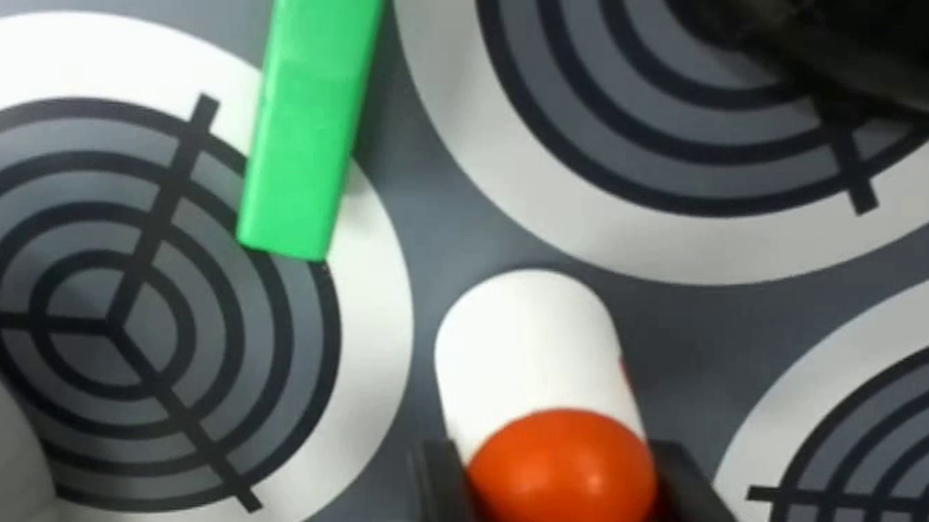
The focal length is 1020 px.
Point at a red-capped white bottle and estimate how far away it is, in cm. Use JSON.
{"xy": [528, 357], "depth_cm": 16.8}
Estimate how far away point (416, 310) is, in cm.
19.3
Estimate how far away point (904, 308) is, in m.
0.187
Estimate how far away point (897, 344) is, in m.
0.191
